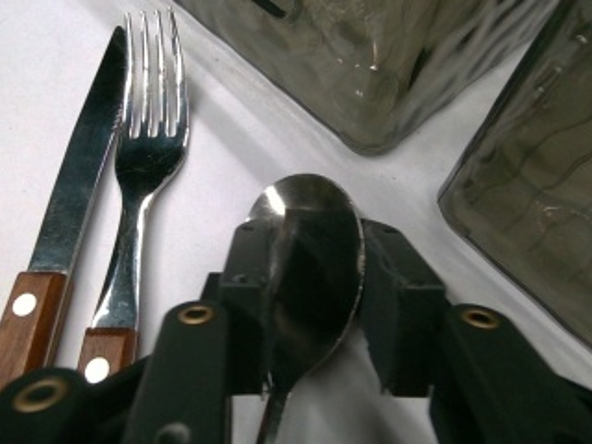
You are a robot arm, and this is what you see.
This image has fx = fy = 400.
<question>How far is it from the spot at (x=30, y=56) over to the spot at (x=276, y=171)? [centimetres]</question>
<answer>Around 11.4 centimeters</answer>
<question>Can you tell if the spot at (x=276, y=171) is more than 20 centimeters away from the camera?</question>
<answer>No</answer>
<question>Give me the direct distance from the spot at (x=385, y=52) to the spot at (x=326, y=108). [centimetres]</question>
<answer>Around 3.2 centimeters</answer>
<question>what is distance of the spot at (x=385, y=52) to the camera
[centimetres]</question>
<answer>Around 9.8 centimeters</answer>
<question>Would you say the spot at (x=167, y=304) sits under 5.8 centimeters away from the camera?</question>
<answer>No</answer>
